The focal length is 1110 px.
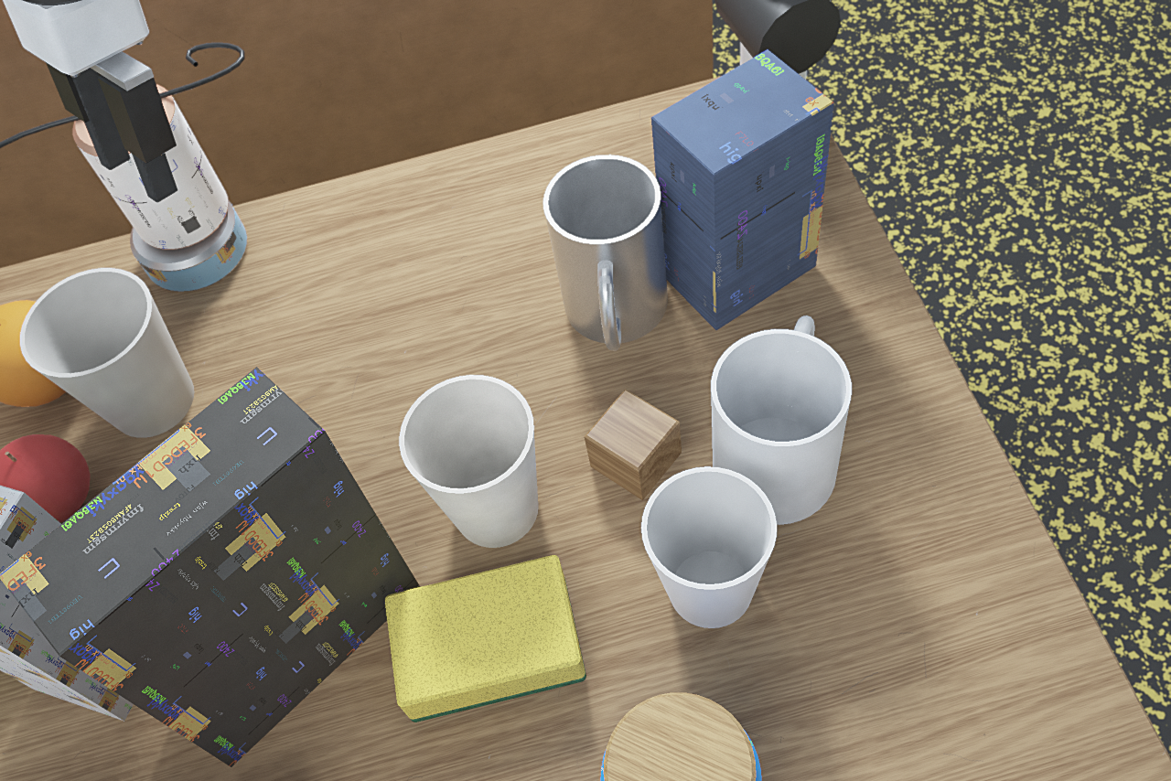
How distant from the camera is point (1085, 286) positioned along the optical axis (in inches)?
66.46

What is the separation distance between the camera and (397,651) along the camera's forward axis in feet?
2.19

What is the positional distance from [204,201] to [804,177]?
0.45m

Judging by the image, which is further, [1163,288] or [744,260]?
[1163,288]

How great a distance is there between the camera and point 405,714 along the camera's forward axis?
68.3 cm

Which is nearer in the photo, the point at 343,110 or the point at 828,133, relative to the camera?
the point at 828,133

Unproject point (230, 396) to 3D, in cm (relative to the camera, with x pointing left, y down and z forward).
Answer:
(18.2, 0.3, 56.8)

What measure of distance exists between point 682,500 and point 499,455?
0.469 ft

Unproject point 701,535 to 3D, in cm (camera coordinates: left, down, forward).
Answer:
(-7.3, 9.2, 70.0)

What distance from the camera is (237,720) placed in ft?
2.13

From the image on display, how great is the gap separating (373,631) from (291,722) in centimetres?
7.3

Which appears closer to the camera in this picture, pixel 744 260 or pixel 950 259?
pixel 744 260

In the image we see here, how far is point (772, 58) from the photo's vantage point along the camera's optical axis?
719 millimetres

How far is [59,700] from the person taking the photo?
0.71m

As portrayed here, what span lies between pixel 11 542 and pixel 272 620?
13.9 cm

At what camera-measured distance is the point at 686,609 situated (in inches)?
26.16

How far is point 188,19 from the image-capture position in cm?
105.9
